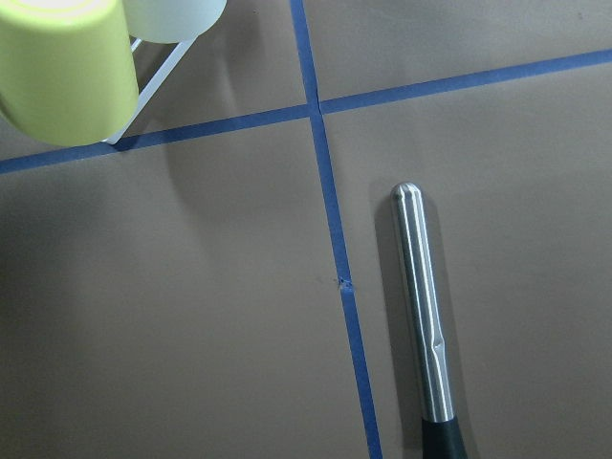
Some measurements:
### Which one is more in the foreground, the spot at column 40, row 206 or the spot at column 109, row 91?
The spot at column 109, row 91

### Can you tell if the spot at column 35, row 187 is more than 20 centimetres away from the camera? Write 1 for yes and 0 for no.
1

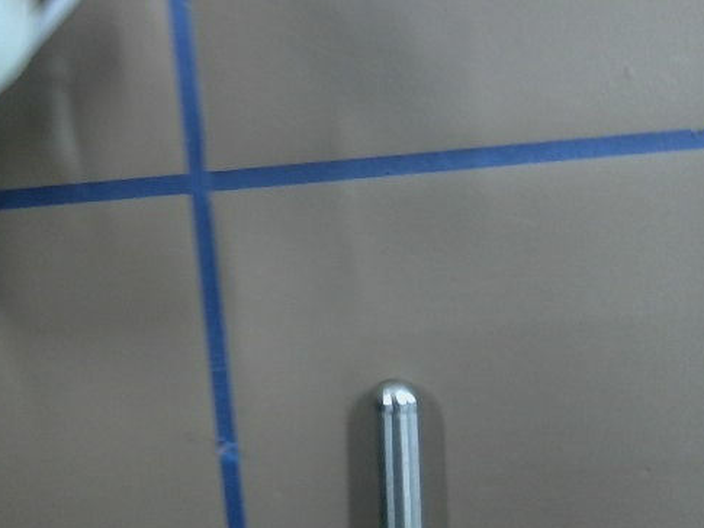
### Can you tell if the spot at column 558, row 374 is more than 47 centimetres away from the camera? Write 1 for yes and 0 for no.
0

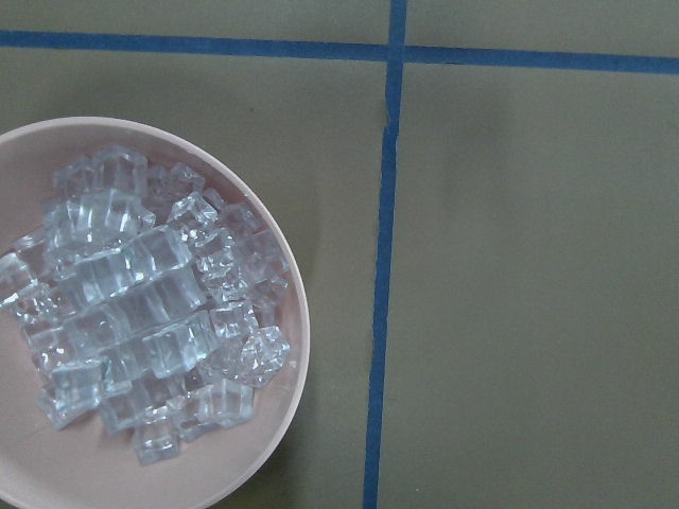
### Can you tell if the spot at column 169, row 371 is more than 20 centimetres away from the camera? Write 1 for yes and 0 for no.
1

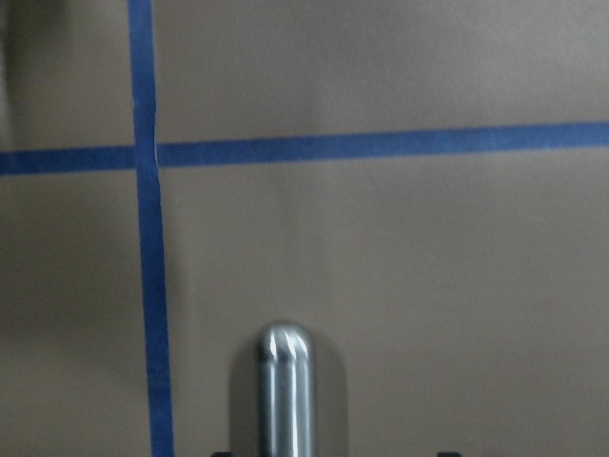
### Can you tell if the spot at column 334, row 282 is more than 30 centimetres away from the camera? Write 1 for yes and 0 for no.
0

